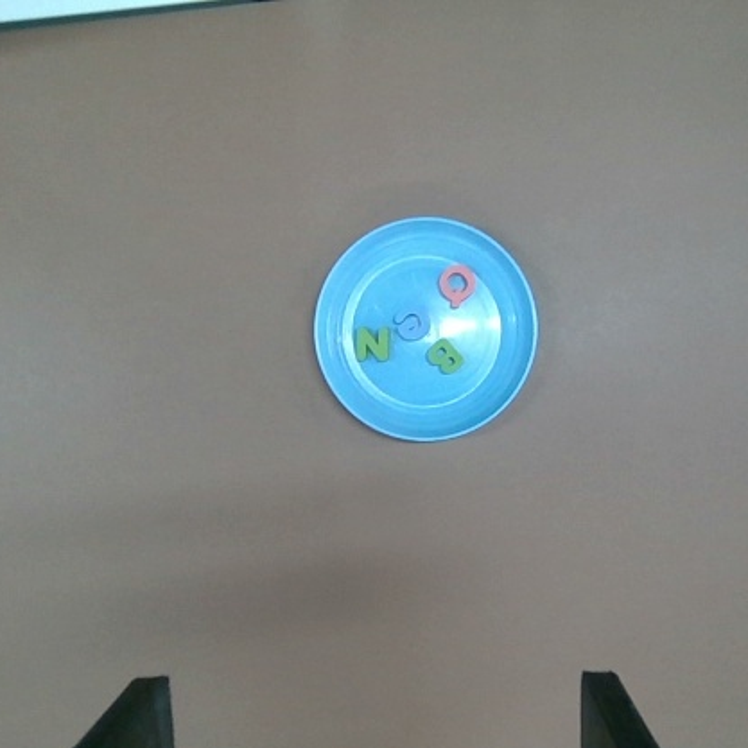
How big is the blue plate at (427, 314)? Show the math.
True size: about 19.7 cm
Opposite edges: (347, 408), (503, 252)
Size in the image = sqrt((503 - 347)^2 + (408 - 252)^2) = 221 px
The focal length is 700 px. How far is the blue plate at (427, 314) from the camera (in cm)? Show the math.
Depth = focal length * true size / size in the image = 700 * 19.7 / 221 = 62.4 cm
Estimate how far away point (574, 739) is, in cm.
65.2
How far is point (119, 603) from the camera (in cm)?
66.1
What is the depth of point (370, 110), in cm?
63.0
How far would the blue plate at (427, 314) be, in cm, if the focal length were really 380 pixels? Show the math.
Depth = focal length * true size / size in the image = 380 * 19.7 / 221 = 33.9 cm
